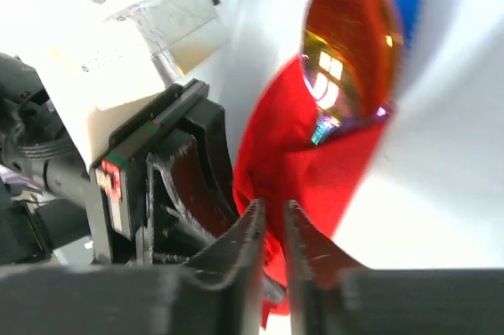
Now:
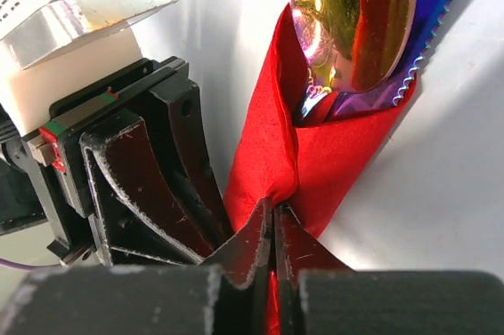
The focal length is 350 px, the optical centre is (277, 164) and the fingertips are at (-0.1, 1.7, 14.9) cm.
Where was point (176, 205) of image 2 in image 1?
[217, 210]
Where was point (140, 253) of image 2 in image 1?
[180, 257]
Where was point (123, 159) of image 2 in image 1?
[180, 174]
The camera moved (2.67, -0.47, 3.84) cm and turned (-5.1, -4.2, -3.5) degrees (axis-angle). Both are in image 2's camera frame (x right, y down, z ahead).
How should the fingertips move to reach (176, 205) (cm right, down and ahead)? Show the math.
Same point in image 1: (217, 210)
Lens distortion: small
Without the rotation = (217, 210) rotated by (5.1, 4.2, 3.5) degrees = (242, 175)
Shift in x = 242 − 176 = 66 px
Pixels from centre = 242 − 277 = -35 px
Depth = (focal length × move right − pixels from centre × move ahead) ÷ shift = (350 × 2.67 − (-35) × 3.84) ÷ 66 = (934.5 − (-134.4)) ÷ 66 = 1068.9 ÷ 66 = 16.2 cm
Right of the camera = (x − centre x) × depth ÷ focal length = (176 − 277) × 16.2 ÷ 350 = -4.7 cm
Down from the camera = (y − centre y) × depth ÷ focal length = (205 − 164) × 16.2 ÷ 350 = 1.9 cm
From the fingertips = (right, down, depth) − fingertips = (-4.7, 1.9, 16.2) − (-0.1, 1.7, 14.9) = (-4.6, 0.2, 1.3) cm
Between the fingers? maybe
